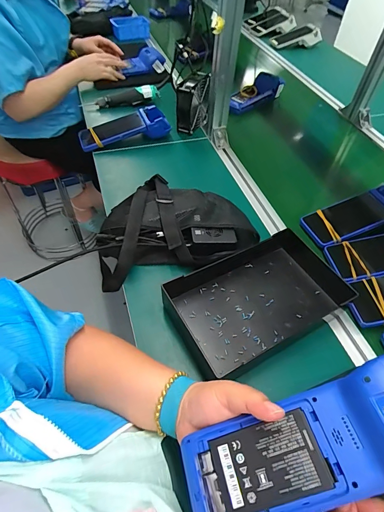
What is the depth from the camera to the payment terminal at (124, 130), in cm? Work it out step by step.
Edge pixels: (80, 141), (167, 119)
Physical size parallel to the image plane ≈ 22.7 cm
Apparent size = √((167 - 80)² + (141 - 119)²) = 90 px
Focal length ≈ 320 px
Depth = focal length × physical size / apparent size = 320 × 22.7 / 90 = 80.7 cm
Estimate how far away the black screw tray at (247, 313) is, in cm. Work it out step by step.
Edge pixels: (185, 345), (326, 264)
Physical size parallel to the image plane ≈ 26.0 cm
Apparent size = √((326 - 185)² + (345 - 264)²) = 163 px
Depth = focal length × physical size / apparent size = 320 × 26.0 / 163 = 51.0 cm
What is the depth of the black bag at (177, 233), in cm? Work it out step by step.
Edge pixels: (101, 281), (259, 236)
Physical size parallel to the image plane ≈ 30.4 cm
Apparent size = √((259 - 101)² + (281 - 236)²) = 164 px
Depth = focal length × physical size / apparent size = 320 × 30.4 / 164 = 59.3 cm
